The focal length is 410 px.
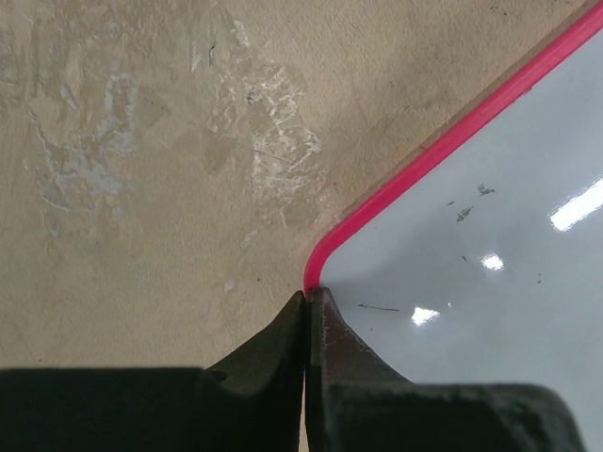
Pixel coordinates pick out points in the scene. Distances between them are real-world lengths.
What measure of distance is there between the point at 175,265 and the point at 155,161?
0.138 feet

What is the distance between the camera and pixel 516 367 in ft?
0.466

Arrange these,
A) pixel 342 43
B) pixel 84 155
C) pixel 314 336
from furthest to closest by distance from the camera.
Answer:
1. pixel 84 155
2. pixel 342 43
3. pixel 314 336

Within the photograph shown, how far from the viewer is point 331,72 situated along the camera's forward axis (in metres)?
0.130

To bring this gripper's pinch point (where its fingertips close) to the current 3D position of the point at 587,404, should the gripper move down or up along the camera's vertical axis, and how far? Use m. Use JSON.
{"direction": "down", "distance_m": 0.041}

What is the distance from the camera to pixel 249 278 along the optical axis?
16.2 centimetres

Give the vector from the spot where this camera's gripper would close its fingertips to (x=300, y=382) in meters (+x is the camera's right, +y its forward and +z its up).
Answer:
(-0.005, -0.049, -0.013)

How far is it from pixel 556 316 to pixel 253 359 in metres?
0.108

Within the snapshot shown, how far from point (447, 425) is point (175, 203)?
144 mm

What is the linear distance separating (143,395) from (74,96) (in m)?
0.154

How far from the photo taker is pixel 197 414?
37 millimetres

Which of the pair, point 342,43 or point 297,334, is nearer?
point 297,334

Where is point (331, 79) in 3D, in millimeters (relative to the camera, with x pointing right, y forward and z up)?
(10, 130, 47)

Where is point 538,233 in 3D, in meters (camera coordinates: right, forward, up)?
(0.077, 0.125, -0.002)

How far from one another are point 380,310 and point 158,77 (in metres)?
0.114

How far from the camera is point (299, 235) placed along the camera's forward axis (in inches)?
5.92

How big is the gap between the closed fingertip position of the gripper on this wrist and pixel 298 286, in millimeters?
11

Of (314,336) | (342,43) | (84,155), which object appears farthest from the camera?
(84,155)

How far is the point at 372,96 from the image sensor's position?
129 millimetres

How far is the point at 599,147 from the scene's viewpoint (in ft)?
0.372

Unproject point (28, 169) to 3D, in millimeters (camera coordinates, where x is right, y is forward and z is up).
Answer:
(-109, 171, 23)

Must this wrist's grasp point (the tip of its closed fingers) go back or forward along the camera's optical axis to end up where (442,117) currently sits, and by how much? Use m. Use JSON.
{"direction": "back", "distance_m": 0.023}

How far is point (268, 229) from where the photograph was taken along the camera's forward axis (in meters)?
0.153

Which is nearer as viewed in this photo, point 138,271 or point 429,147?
point 429,147

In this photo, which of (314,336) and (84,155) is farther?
(84,155)

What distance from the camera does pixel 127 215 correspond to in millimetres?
167
